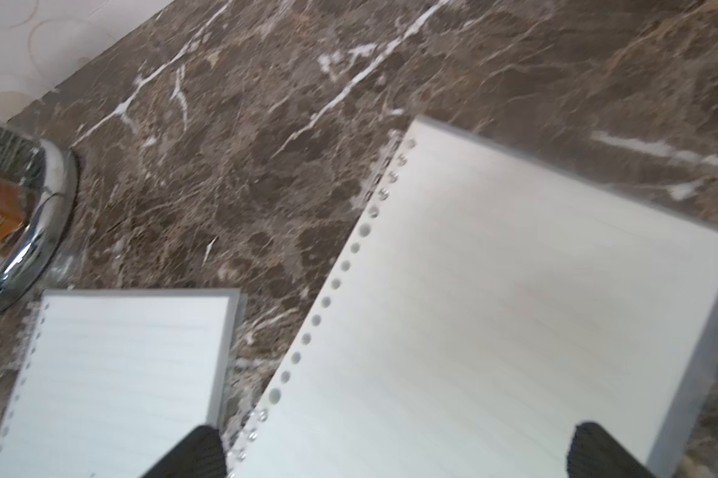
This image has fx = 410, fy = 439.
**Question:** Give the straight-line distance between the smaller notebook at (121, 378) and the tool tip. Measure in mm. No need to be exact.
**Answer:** 231 mm

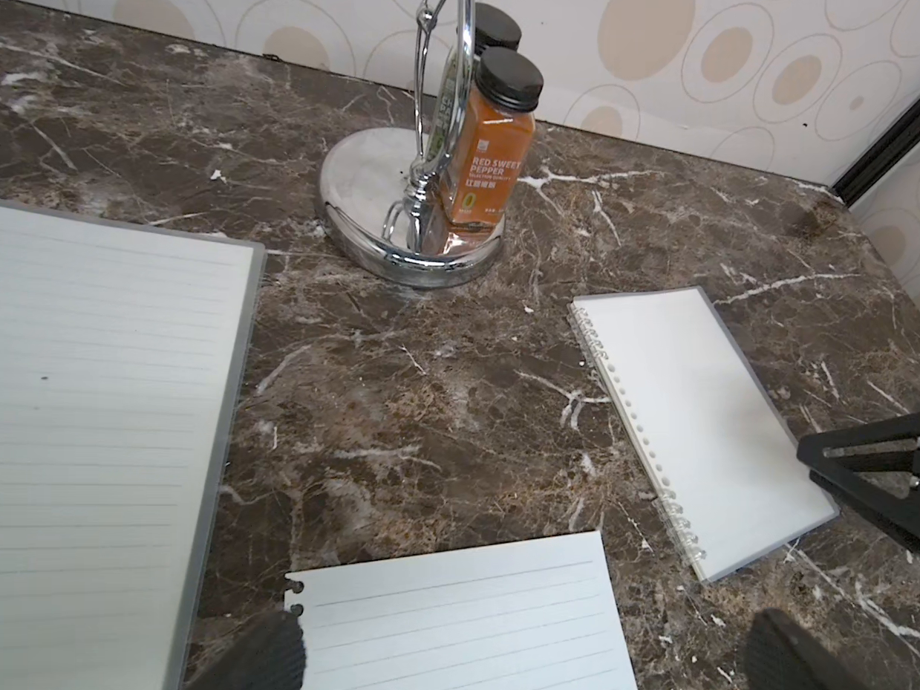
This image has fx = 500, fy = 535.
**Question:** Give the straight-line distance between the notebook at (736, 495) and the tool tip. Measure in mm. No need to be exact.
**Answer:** 303 mm

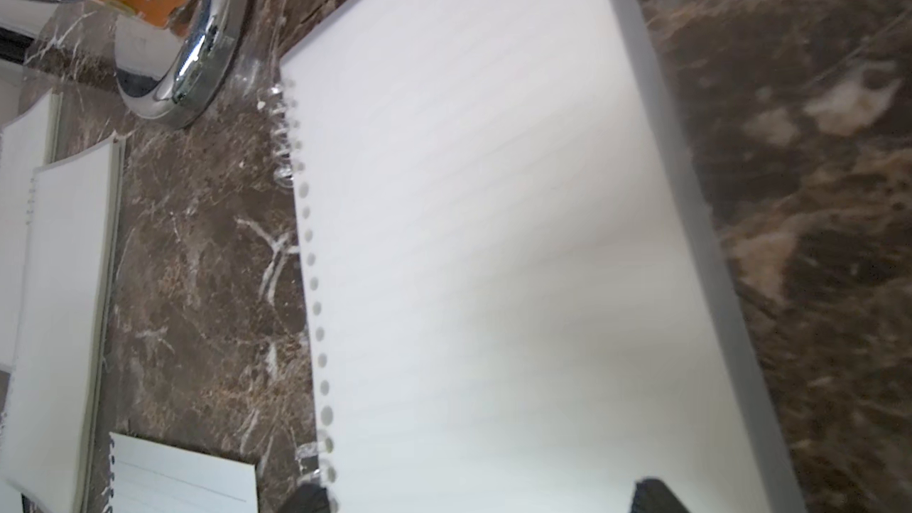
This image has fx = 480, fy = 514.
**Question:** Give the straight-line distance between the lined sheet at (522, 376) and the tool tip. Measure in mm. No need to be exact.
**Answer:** 47 mm

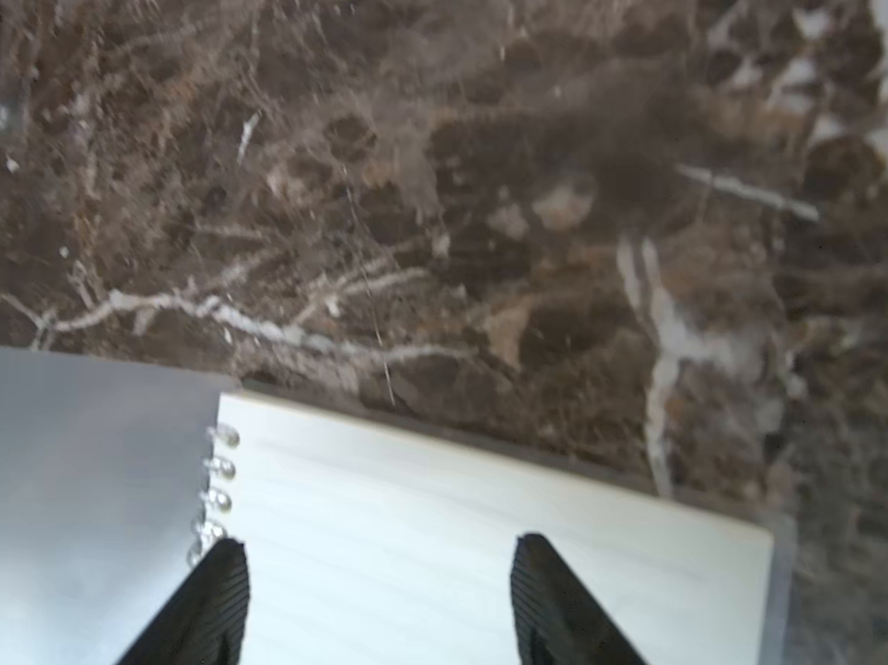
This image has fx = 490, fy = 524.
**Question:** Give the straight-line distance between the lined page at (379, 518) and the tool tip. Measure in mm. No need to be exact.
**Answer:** 48 mm

